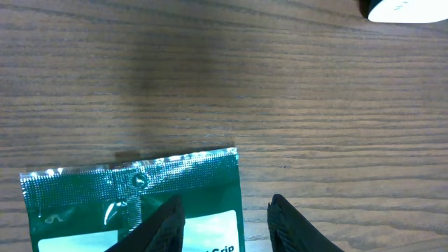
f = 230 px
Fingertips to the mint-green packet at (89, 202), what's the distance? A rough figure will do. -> Approximately 4 in.
